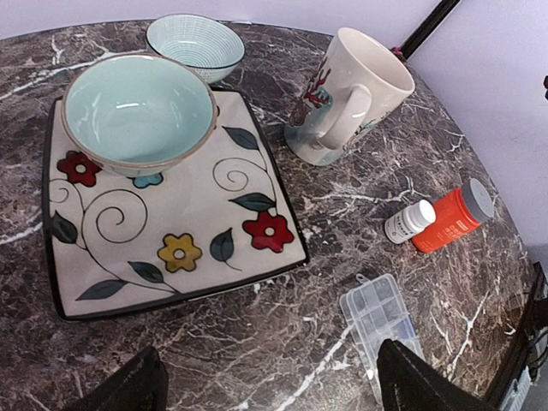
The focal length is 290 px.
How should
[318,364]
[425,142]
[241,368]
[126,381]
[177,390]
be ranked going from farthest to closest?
[425,142] > [318,364] > [241,368] > [177,390] > [126,381]

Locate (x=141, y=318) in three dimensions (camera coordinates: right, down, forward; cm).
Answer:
(-9.3, 8.3, 19.4)

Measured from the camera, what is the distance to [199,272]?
214mm

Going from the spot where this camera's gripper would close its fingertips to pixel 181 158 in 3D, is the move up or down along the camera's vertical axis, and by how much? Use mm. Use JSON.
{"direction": "up", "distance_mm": 86}

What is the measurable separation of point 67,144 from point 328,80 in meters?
0.241

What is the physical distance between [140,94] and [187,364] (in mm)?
224

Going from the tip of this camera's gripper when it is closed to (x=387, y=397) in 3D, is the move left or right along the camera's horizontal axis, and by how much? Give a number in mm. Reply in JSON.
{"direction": "right", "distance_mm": 39}

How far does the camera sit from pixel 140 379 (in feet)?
0.238

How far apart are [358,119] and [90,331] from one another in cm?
25.6

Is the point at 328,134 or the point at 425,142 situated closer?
the point at 328,134

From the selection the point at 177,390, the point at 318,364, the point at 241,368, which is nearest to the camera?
the point at 177,390

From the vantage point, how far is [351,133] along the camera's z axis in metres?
0.218

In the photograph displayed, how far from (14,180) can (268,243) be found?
23.8 cm

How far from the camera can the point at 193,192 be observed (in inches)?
9.79

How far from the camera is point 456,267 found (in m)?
0.367

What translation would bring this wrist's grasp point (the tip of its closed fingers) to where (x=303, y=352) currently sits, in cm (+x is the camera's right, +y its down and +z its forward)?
(2.9, 7.1, 13.8)

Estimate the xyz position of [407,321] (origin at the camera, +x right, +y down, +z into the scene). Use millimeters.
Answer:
(143, 117, 260)

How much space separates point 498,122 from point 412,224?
23.32 inches

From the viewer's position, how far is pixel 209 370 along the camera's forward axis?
0.196m

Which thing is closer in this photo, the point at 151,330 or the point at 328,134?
the point at 151,330

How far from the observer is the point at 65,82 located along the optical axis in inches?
9.96

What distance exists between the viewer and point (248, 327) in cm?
22.3

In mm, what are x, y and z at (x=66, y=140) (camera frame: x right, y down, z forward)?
(-176, -58, 212)

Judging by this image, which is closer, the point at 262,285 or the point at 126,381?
the point at 126,381

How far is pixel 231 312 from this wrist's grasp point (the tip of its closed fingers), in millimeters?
138

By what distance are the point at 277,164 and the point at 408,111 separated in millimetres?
370

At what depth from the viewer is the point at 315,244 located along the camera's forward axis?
0.938 ft
